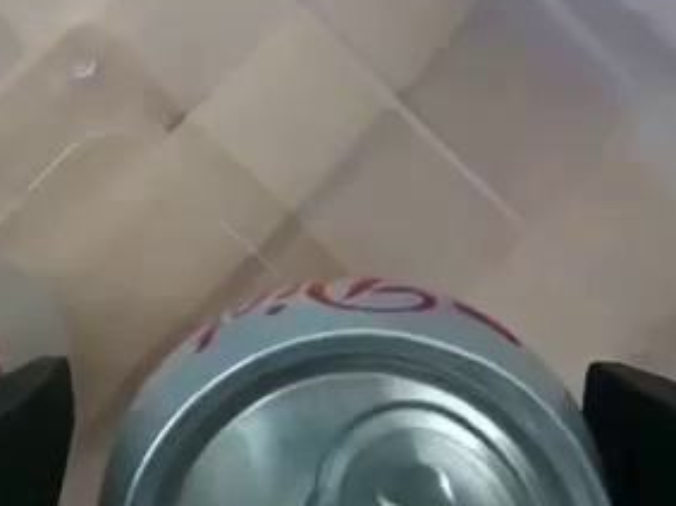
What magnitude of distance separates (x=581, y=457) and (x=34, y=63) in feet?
0.57

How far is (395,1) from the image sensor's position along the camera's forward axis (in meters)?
0.21

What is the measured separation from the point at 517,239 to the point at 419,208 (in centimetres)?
2.8

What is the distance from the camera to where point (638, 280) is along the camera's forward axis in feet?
0.71

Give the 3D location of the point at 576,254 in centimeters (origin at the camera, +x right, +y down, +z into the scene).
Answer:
(6.4, 0.0, 21.6)

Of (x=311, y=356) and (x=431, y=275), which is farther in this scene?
(x=431, y=275)

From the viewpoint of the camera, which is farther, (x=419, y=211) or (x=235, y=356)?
(x=419, y=211)

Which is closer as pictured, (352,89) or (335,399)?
(335,399)

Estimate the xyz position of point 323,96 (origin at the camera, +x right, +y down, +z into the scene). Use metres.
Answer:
(-0.004, -0.043, 0.212)

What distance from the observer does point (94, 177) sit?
0.670 feet

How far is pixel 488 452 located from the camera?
0.321 feet

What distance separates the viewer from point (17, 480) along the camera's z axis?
3.26 inches

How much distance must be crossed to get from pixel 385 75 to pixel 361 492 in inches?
5.54

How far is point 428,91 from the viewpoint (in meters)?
0.21

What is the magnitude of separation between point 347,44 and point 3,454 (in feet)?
0.52

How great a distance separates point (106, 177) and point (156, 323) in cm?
4.2

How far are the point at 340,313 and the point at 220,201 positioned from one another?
0.11 meters

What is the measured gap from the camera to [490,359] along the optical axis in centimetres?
9.8

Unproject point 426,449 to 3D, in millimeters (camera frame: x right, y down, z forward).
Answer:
(11, 25, 98)

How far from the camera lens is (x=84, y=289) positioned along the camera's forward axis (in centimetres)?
20.2

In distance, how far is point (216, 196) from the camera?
20.7 centimetres
